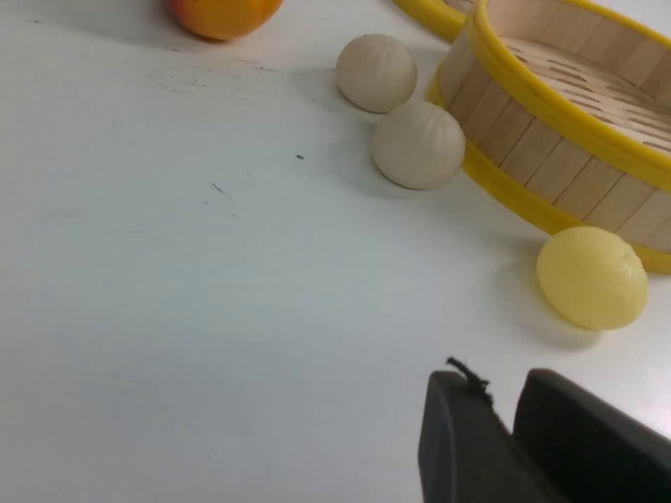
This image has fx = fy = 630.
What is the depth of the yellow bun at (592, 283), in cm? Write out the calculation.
Real size ~ 5.1 cm
Endpoints: (592, 227), (592, 330)
Size in the image = 330 - 227 = 103 px
Distance from the camera = focal length * real size / size in the image = 630 * 5.1 / 103 = 31.2 cm
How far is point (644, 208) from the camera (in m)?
0.34
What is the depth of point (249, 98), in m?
0.37
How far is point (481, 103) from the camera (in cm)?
37.2
